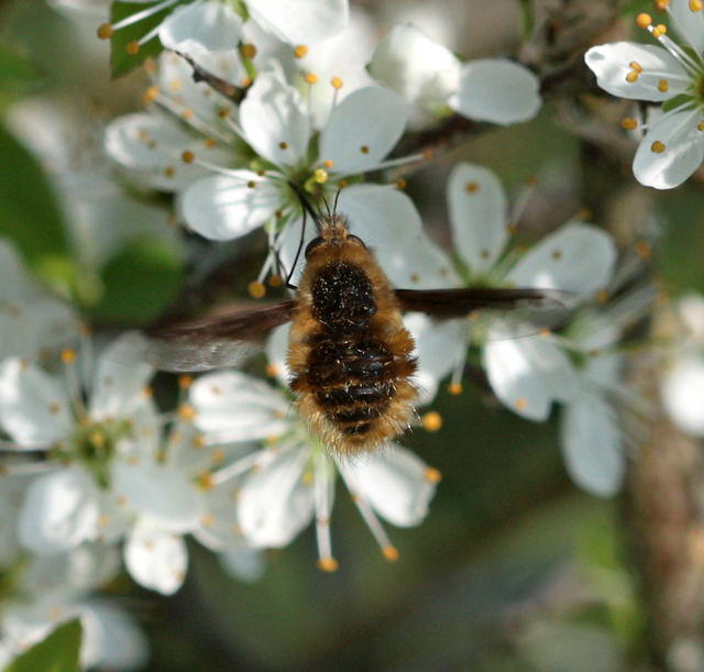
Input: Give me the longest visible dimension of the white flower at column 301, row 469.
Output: ~16 mm.
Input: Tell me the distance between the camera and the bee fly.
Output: ~100 mm.
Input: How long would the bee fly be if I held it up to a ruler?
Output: ~22 mm.
